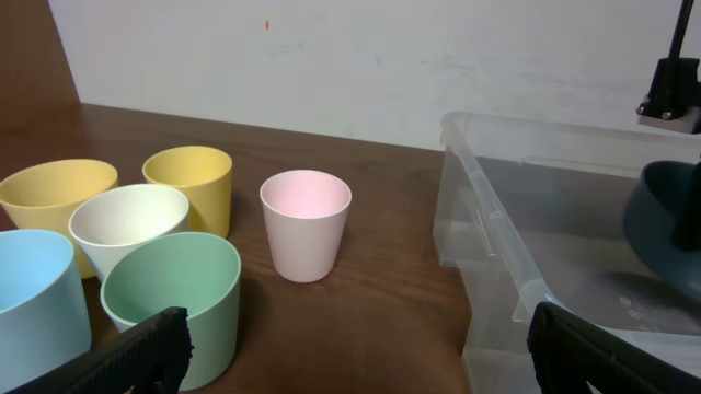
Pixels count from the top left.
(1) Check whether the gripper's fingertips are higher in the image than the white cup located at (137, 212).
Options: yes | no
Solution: no
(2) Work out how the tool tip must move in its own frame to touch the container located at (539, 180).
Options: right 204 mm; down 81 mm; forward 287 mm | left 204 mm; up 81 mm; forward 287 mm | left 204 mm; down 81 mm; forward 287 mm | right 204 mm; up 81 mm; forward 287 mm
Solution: right 204 mm; down 81 mm; forward 287 mm
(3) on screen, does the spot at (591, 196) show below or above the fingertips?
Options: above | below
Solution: above
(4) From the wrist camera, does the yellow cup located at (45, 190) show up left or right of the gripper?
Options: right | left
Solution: left
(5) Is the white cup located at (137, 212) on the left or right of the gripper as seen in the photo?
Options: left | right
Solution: left
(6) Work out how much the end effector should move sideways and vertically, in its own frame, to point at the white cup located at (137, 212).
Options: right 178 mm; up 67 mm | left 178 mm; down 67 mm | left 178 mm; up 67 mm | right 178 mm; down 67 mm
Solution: left 178 mm; down 67 mm
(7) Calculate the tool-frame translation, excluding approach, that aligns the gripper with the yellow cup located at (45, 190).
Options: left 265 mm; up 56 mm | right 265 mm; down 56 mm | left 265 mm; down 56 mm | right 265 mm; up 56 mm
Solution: left 265 mm; down 56 mm
